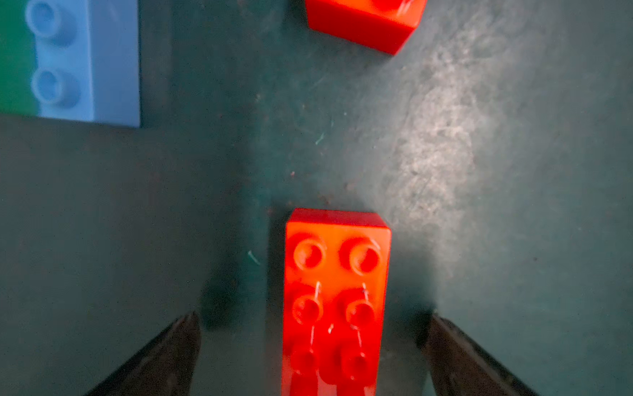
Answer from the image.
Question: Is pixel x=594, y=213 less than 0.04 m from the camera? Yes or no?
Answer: No.

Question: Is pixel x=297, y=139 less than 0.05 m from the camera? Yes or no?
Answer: No.

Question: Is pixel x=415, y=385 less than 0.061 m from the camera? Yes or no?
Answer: No.

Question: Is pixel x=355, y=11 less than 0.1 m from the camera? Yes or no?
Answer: Yes.

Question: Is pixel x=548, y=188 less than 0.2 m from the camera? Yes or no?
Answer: Yes.

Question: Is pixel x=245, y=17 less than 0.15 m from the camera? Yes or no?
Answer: Yes.

